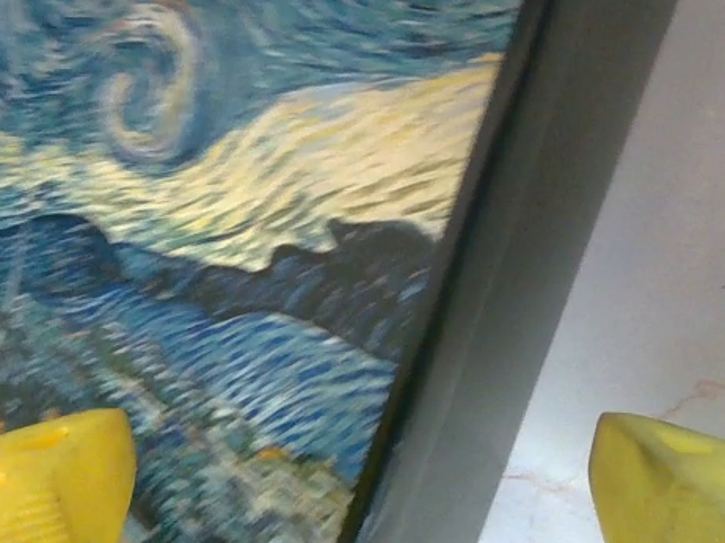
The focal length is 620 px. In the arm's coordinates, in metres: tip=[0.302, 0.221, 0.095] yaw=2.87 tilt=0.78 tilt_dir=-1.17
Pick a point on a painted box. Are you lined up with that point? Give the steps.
Painted box: at (203, 104)
Where the gripper would land, going straight down: (364, 441)
Offset right in the picture ≈ -0.037 m
Offset up in the picture ≈ 0.059 m
Picture right, in the arm's axes = (cos(yaw), sin(yaw)) = (cos(2.87), sin(2.87)) = (-0.963, 0.268)
Picture up, in the arm's axes = (-sin(yaw), cos(yaw)) = (-0.268, -0.963)
Move = offset right × picture right + offset up × picture up = -0.037 × (-0.963, 0.268) + 0.059 × (-0.268, -0.963) = (0.020, -0.067) m
New position = tip + move = (0.302, 0.221) + (0.020, -0.067) = (0.322, 0.154) m
Length of the move = √(0.020² + (-0.067)²) = 0.070 m
Lined up (within 0.02 m)? 0.070 ≥ 0.02, so no
